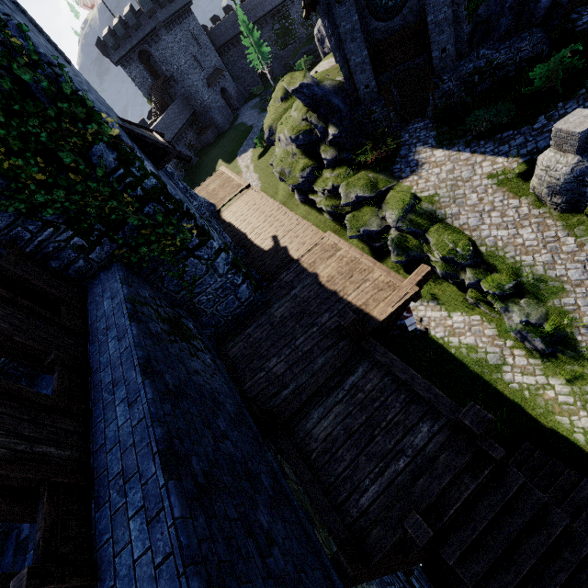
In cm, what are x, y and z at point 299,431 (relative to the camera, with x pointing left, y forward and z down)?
(-12, 674, 315)

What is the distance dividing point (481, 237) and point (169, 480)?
1376 centimetres

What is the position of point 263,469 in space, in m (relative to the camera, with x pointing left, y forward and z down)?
(0.49, 4.67, 2.78)

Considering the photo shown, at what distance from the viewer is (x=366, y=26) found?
1446cm

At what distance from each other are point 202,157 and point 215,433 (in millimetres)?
47885

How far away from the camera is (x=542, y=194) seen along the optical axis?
38.1 ft

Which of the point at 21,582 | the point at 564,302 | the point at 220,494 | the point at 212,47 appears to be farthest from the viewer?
the point at 212,47

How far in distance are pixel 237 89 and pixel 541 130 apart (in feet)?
175

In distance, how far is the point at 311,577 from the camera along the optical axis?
3.48 metres

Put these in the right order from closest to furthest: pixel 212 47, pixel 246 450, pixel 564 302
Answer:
pixel 246 450 < pixel 564 302 < pixel 212 47

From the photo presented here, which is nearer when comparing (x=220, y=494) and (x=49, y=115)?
(x=220, y=494)

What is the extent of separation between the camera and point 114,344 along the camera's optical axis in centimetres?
485

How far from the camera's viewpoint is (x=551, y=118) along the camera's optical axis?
40.2ft

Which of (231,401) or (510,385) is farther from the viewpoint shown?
(510,385)

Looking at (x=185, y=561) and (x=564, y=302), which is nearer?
(x=185, y=561)

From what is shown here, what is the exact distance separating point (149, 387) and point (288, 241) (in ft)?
27.3

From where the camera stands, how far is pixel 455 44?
46.7 ft

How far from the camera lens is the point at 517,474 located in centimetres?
476

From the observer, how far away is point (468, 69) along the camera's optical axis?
1458 centimetres

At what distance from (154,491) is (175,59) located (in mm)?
54459

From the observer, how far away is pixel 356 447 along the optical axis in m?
5.96

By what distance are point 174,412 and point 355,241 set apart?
1575 centimetres

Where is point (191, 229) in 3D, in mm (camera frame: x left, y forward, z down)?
(2691, 7723, -1701)
